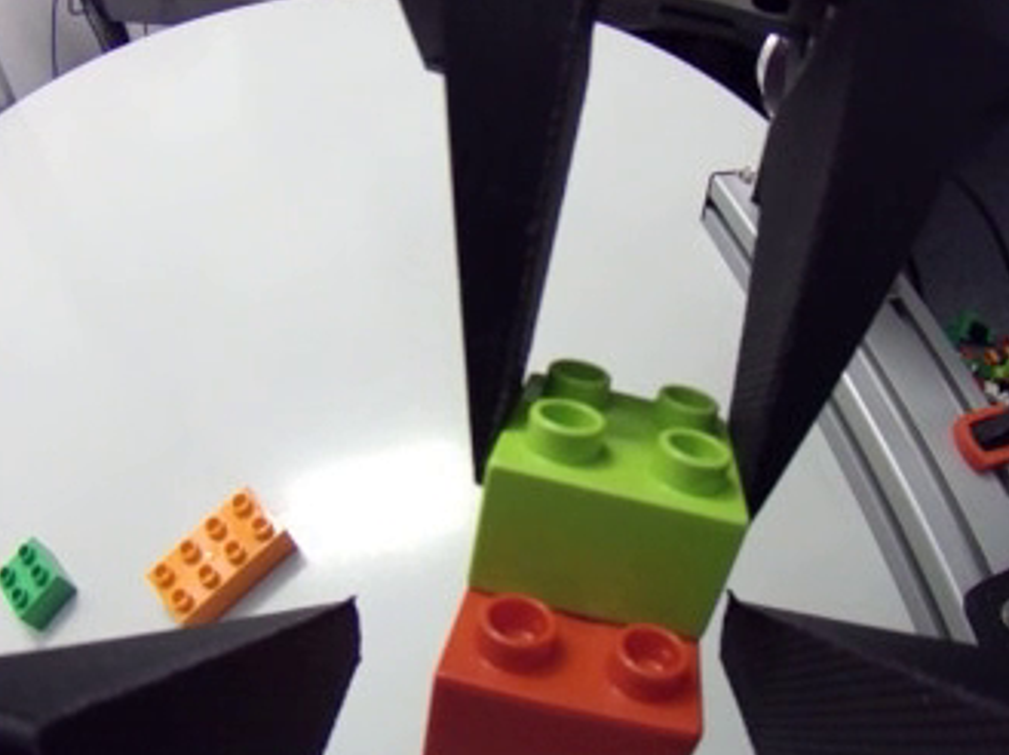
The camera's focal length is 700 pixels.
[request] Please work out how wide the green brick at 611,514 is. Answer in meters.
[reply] The estimated width of the green brick at 611,514 is 0.030 m.
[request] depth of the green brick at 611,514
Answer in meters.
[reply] The distance from the camera to the green brick at 611,514 is 0.079 m.
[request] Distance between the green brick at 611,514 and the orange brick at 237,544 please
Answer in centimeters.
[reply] Straight-line distance, the green brick at 611,514 to the orange brick at 237,544: 24.1 cm.
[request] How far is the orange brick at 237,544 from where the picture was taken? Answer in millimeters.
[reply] The orange brick at 237,544 lies at roughly 275 mm from the camera.
